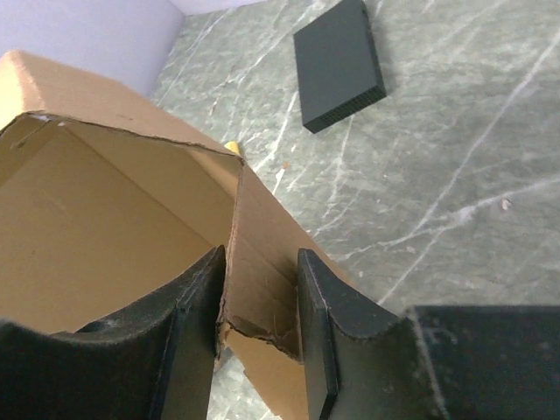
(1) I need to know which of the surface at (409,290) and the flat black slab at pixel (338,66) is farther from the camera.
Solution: The flat black slab at pixel (338,66)
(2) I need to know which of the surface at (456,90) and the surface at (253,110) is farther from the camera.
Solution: The surface at (253,110)
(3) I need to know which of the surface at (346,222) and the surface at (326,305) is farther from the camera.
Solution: The surface at (346,222)
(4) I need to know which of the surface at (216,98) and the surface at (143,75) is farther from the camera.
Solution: The surface at (143,75)
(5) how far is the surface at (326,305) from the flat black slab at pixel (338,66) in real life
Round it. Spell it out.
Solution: Forty-two centimetres
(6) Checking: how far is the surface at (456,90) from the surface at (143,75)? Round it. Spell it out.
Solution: Seventy-one centimetres
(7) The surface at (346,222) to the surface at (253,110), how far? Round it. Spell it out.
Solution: Twenty-six centimetres
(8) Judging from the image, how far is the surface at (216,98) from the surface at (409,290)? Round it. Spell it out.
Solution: Forty-seven centimetres
